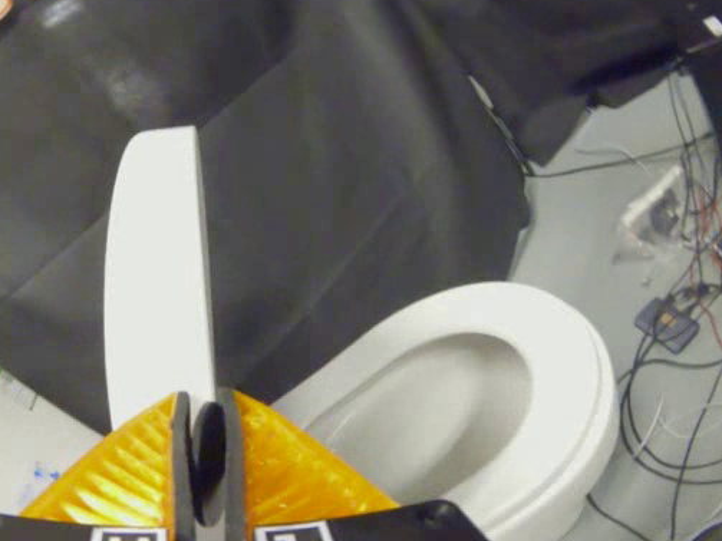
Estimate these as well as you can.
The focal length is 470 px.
The distance from the camera to the surface at [94, 237] is 549 millimeters.
Comparing how far the surface at [264, 335] and the surface at [593, 138] are from the camera, the farther is the surface at [593, 138].
Of the surface at [220, 79] and the surface at [359, 224], the camera is closer to the surface at [220, 79].
The range from the camera to the surface at [404, 149] is 874 millimeters.
